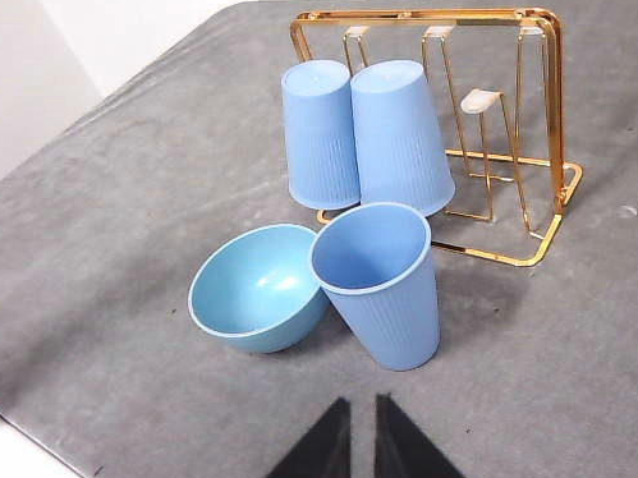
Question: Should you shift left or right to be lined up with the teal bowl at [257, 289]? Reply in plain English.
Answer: Easy: left.

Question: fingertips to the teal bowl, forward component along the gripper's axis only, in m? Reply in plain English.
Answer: Around 0.367 metres to go.

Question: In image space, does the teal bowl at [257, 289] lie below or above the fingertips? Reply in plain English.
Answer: The teal bowl at [257, 289] appears above the fingertips in the picture.

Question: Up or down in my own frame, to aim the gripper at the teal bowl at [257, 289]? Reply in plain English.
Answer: Move the gripper down.

